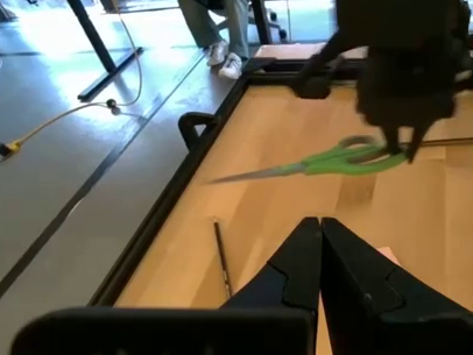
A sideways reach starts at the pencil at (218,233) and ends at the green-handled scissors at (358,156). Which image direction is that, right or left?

right

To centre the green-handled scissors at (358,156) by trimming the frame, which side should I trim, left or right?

left

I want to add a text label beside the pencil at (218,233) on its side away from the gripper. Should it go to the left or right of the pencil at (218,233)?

left

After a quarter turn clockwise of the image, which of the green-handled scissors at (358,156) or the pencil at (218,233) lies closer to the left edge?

the pencil

